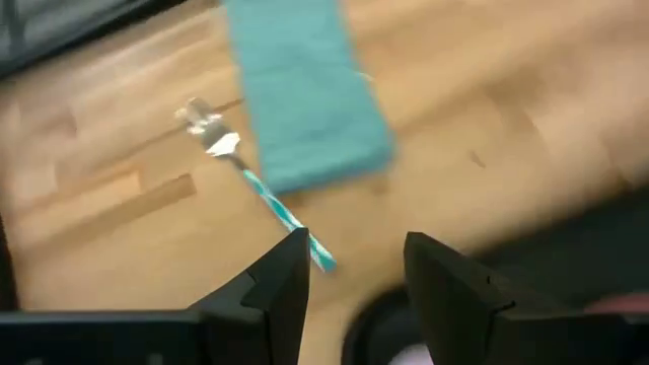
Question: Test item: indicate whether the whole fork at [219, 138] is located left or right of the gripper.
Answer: Left.

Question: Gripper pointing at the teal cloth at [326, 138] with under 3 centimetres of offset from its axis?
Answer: Yes.

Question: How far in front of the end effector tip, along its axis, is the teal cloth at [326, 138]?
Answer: 22.1 centimetres.

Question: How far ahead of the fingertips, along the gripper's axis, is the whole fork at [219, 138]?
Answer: 23.1 centimetres.

